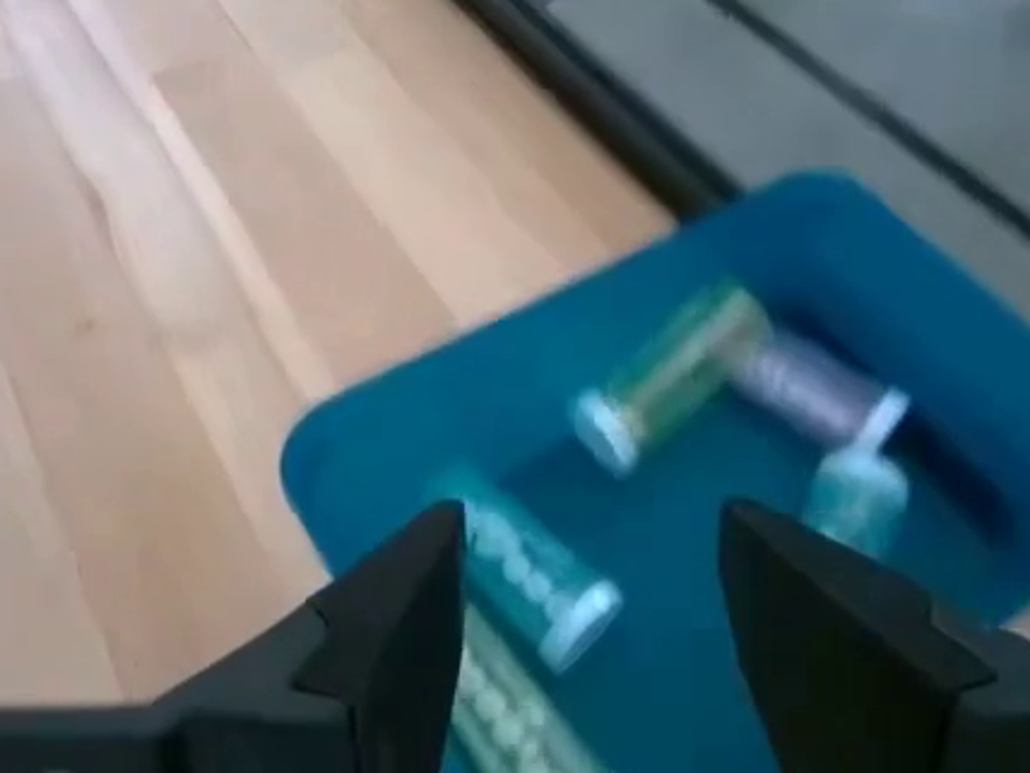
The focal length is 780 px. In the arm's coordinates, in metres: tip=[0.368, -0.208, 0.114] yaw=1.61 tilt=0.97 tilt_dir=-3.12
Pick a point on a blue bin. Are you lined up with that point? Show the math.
Blue bin: at (973, 432)
Spot straight below the gripper: (568, 716)
Error right in the image: about 0.121 m
Error up in the image: about 0.078 m
Image right, in the arm's axes = (cos(yaw), sin(yaw)) = (cos(1.61), sin(1.61)) = (-0.039, 0.999)
Image up, in the arm's axes = (-sin(yaw), cos(yaw)) = (-0.999, -0.039)
Move = error right * image right + error up * image up = 0.121 * (-0.039, 0.999) + 0.078 * (-0.999, -0.039) = (-0.083, 0.118) m
Target = tip + move = (0.368, -0.208) + (-0.083, 0.118) = (0.285, -0.090) m
Distance to move = sqrt((-0.083)^2 + 0.118^2) = 0.144 m
Lined up (within 0.02 m)? 0.144 >= 0.02, so no
